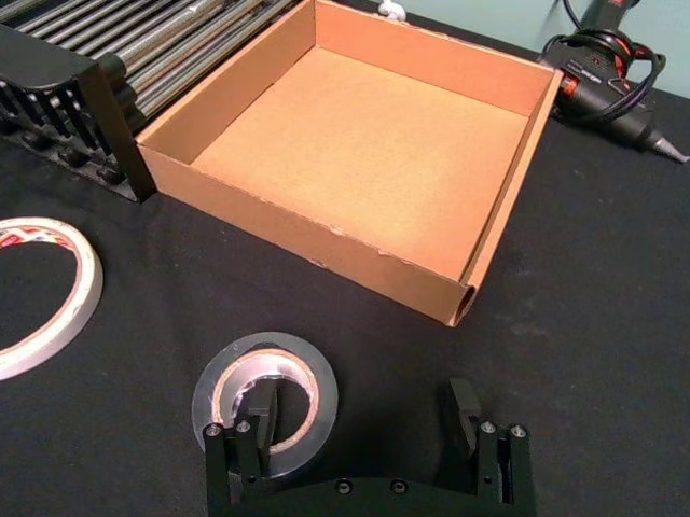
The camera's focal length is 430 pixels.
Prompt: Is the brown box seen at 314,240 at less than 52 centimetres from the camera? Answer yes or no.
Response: yes

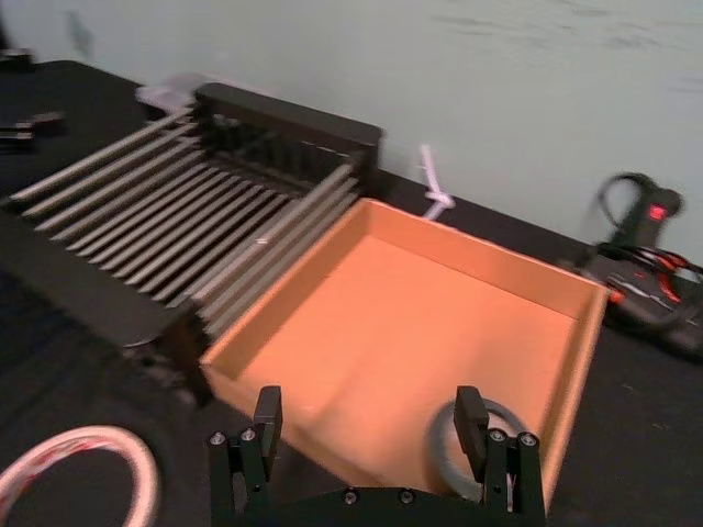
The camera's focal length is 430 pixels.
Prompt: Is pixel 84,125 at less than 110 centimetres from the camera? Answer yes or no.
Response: yes

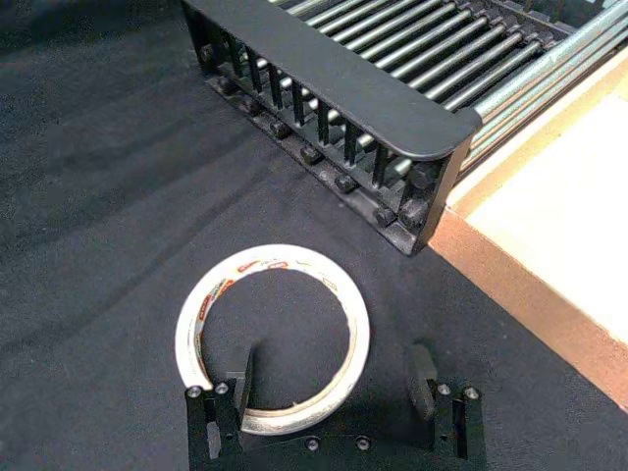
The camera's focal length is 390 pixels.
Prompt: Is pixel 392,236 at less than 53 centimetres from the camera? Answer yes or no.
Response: yes

